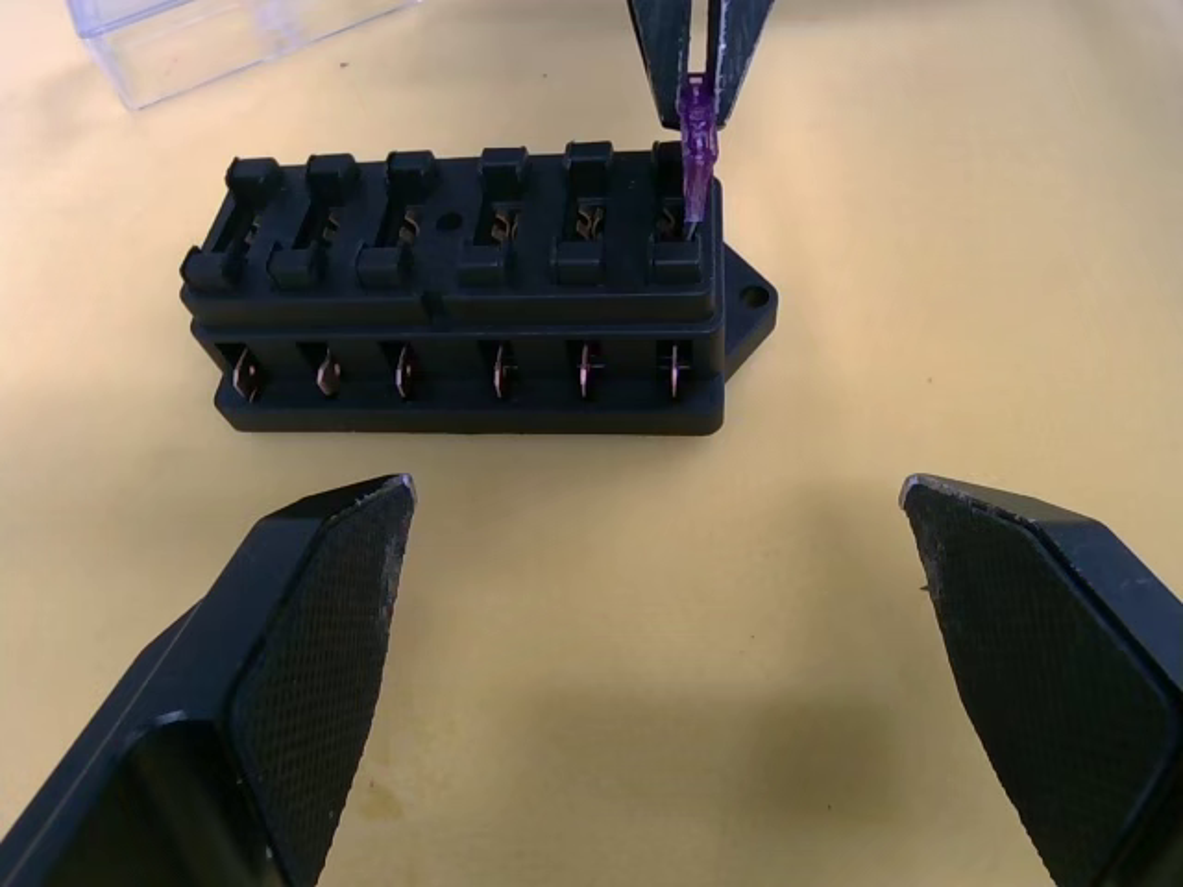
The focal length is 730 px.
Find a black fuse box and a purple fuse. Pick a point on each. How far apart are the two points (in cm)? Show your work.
Black fuse box: at (500, 291), depth ≈ 11.5 cm
Purple fuse: at (695, 100), depth ≈ 10.4 cm
Offset across the image ≈ 3.9 cm
Depth offset = 11.5 - 10.4 = 1.1 cm
Total distance = sqrt(offset across the image^2 + depth offset^2) = sqrt(3.9^2 + 1.1^2) = 4.1 cm
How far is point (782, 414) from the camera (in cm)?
13.2
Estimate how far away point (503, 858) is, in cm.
9.8
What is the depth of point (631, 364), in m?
0.12
